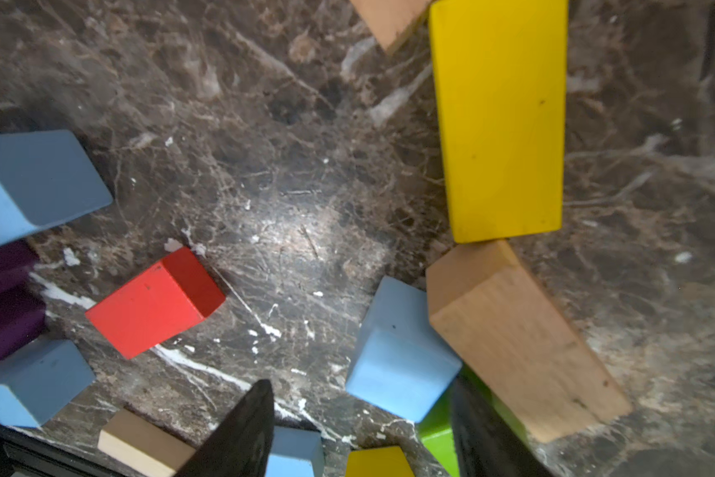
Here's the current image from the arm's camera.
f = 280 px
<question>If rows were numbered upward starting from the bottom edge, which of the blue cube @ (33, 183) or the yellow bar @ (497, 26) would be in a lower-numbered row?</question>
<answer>The blue cube</answer>
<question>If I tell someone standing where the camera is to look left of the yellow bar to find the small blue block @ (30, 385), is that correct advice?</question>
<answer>Yes</answer>
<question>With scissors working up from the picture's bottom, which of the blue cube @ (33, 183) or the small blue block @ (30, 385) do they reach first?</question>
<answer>The small blue block</answer>
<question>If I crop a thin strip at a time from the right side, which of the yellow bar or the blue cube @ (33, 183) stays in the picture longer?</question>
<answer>The blue cube</answer>
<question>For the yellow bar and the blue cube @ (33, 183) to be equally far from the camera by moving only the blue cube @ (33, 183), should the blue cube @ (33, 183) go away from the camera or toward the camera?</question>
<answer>Toward the camera</answer>
